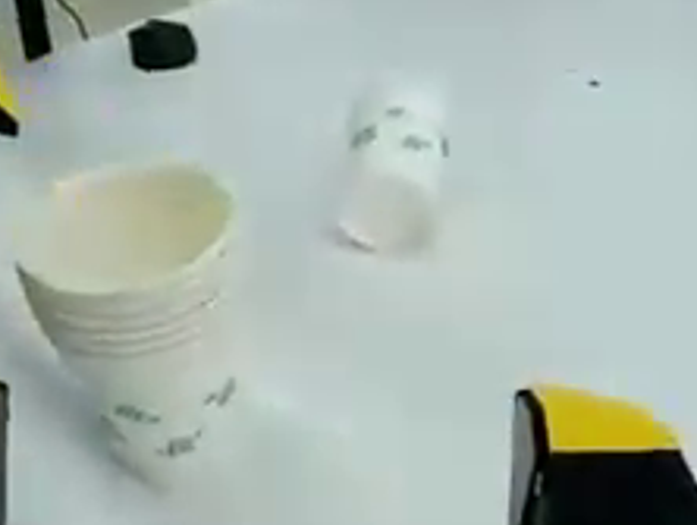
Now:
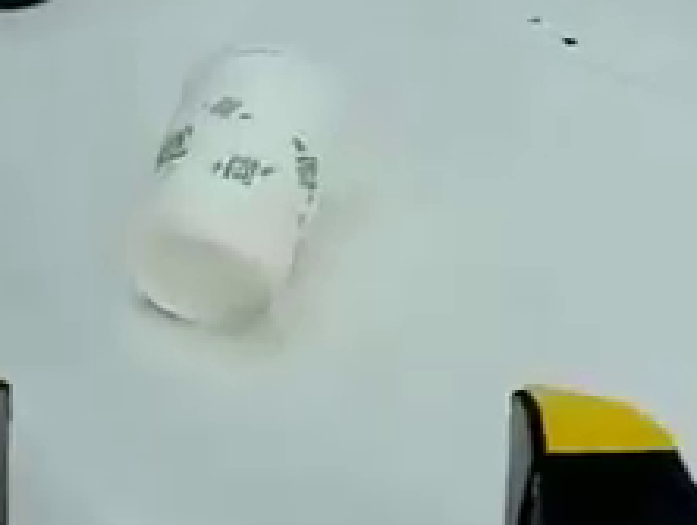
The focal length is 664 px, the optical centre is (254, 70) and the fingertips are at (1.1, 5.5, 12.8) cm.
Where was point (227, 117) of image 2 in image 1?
[398, 116]
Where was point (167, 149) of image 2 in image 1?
[359, 137]
